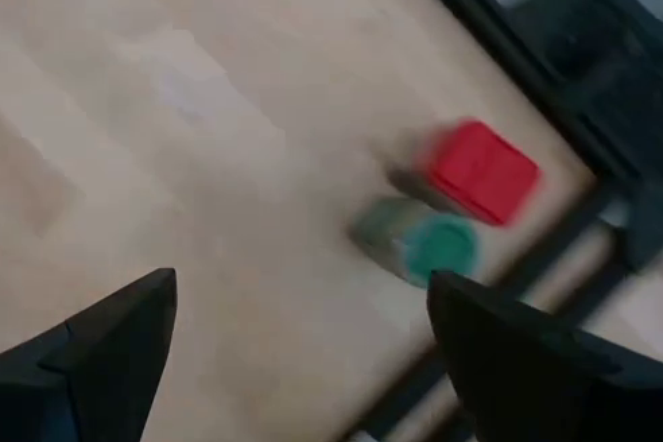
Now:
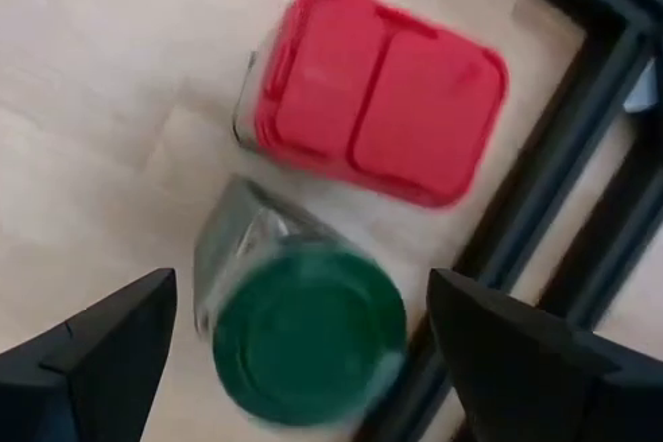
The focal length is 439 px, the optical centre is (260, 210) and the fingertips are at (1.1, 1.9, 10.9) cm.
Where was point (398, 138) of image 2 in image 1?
[488, 190]
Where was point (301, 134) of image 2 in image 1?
[449, 177]
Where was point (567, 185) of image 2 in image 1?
[563, 255]
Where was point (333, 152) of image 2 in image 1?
[460, 188]
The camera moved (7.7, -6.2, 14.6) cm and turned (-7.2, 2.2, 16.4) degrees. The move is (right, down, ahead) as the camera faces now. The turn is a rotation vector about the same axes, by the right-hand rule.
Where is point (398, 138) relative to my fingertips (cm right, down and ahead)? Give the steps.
In image 1: (488, 190)
Lens distortion: small
Without the rotation = (488, 190) rotated by (7.2, -2.2, -16.4) degrees = (449, 74)
Parallax in y = 74 - 138 = -64 px
Pixels from centre = 74 - 210 = -136 px
Depth = (focal length * move down - pixels from centre * move ahead) / parallax = (439 * (-6.2) - (-136) * 14.6) / (-64) = (-2721.8 - (-1985.6)) / (-64) = -736.2 / (-64) = 11.5 cm
Right of the camera = (x - centre x) * depth / focal length = (398 - 260) * 11.5 / 439 = 3.6 cm
Down from the camera = (y - centre y) * depth / focal length = (138 - 210) * 11.5 / 439 = -1.9 cm
Offset = (right, down, depth) - fingertips = (3.6, -1.9, 11.5) - (1.1, 1.9, 10.9) = (2.5, -3.8, 0.6) cm
If I closed now, would that point be between the fingertips? no
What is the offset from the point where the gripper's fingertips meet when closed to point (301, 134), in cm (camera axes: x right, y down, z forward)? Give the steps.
In image 1: (449, 177)
Lens distortion: small
Without the rotation = (449, 177) rotated by (7.2, -2.2, -16.4) degrees = (409, 72)
Parallax in x = 409 - 301 = 108 px
Pixels from centre = 409 - 260 = 149 px
Depth = (focal length * move right - pixels from centre * move ahead) / parallax = (439 * 7.7 - 149 * 14.6) / 108 = (3380.3 - 2175.4) / 108 = 1204.9 / 108 = 11.2 cm
Right of the camera = (x - centre x) * depth / focal length = (301 - 260) * 11.2 / 439 = 1.0 cm
Down from the camera = (y - centre y) * depth / focal length = (134 - 210) * 11.2 / 439 = -1.9 cm
Offset = (right, down, depth) - fingertips = (1.0, -1.9, 11.2) - (1.1, 1.9, 10.9) = (-0.1, -3.8, 0.3) cm
If I closed now, would that point be between the fingertips? no
